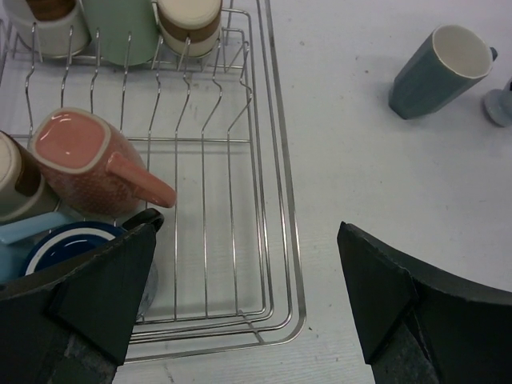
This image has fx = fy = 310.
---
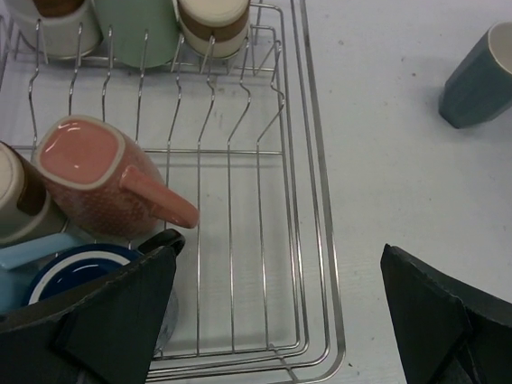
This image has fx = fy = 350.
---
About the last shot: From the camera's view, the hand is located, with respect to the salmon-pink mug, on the right.
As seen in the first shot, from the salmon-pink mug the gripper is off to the right.
